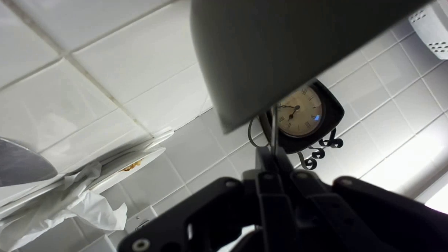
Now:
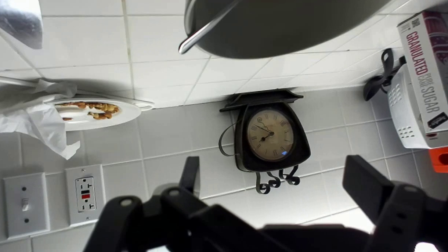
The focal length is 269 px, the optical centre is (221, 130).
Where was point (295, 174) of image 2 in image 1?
[335, 136]
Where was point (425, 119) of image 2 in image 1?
out of view
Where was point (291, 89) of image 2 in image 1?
hidden
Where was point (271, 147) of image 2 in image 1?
[302, 120]
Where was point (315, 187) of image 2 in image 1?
[359, 138]
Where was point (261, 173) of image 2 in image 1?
[302, 151]
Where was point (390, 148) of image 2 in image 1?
[423, 64]
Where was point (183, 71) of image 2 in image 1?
[191, 100]
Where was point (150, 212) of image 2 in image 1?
on the gripper
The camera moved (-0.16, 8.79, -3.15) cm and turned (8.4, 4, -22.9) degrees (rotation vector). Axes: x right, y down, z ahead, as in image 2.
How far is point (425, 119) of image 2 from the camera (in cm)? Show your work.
In image 1: out of view, so can't triangulate
Estimated depth ≈ 37.6 cm
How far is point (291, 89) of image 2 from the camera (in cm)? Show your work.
In image 1: hidden, so can't triangulate
Estimated depth ≈ 66.6 cm
